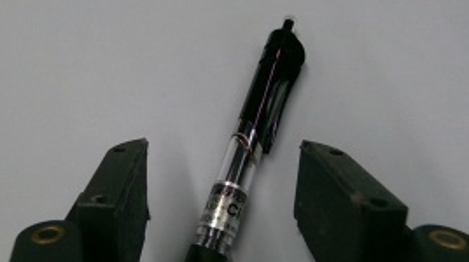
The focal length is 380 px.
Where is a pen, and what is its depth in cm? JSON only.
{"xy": [282, 60], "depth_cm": 14.1}
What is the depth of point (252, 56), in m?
0.15
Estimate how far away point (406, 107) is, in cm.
13.9
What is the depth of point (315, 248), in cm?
8.8
